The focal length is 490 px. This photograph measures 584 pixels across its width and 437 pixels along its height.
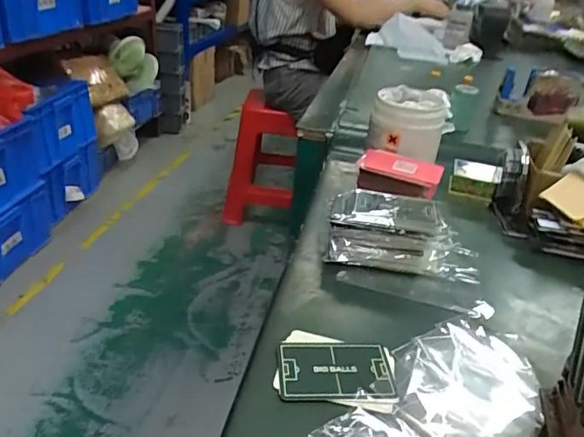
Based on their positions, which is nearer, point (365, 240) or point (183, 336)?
point (365, 240)

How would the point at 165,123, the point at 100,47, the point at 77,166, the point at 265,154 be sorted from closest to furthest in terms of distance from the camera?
the point at 77,166
the point at 265,154
the point at 100,47
the point at 165,123

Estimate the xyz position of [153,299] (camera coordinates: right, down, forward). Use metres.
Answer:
(-0.438, 0.254, 1.545)

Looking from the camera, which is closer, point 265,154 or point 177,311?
point 177,311

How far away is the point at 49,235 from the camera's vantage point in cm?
190.3

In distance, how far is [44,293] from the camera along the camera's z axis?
157.6 cm

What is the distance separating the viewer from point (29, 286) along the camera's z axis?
60.50 inches

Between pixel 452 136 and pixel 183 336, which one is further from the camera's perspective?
pixel 183 336

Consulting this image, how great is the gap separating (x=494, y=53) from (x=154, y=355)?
47.70 inches

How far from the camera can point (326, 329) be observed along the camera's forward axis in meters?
0.408

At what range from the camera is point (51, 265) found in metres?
1.679

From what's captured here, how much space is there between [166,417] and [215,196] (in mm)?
1112

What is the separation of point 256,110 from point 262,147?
0.351m

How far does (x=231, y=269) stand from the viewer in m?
1.710

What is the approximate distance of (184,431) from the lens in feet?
3.766

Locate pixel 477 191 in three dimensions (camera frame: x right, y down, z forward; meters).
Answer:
(0.242, -0.035, 0.639)

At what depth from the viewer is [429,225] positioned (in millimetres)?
468

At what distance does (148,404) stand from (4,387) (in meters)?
0.383

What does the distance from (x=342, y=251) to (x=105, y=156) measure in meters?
1.989

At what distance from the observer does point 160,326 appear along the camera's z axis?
4.672 ft

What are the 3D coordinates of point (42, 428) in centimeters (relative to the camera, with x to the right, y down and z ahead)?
(-57.5, 48.4, 112.7)

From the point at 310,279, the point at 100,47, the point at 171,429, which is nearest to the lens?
the point at 310,279

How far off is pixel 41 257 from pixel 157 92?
127.8cm
